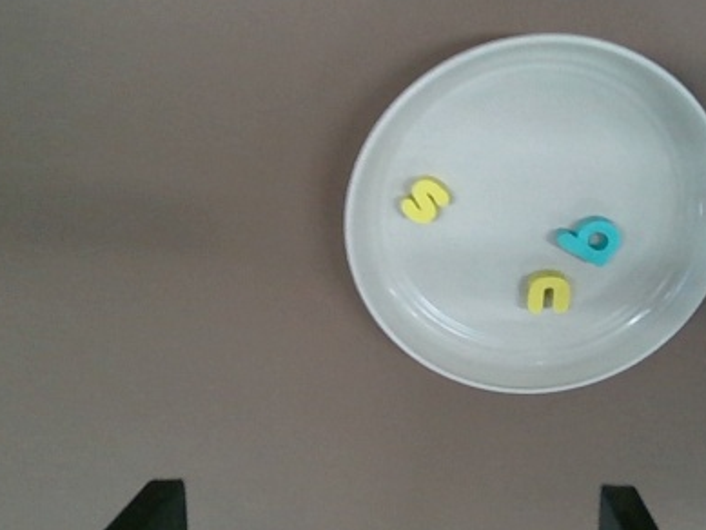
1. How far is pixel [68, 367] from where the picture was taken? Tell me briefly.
I'd say 45.0cm.
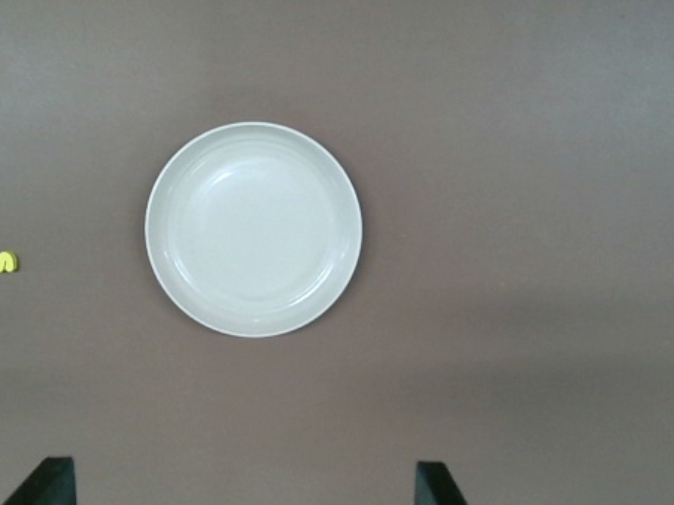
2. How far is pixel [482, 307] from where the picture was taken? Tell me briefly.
I'd say 57.4cm.
